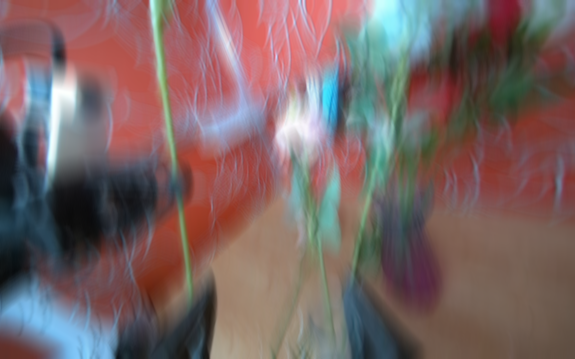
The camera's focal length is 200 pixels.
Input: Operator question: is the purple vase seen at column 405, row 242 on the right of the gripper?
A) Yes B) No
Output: A
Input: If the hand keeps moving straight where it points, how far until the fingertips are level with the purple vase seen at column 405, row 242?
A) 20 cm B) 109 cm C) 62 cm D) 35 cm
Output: A
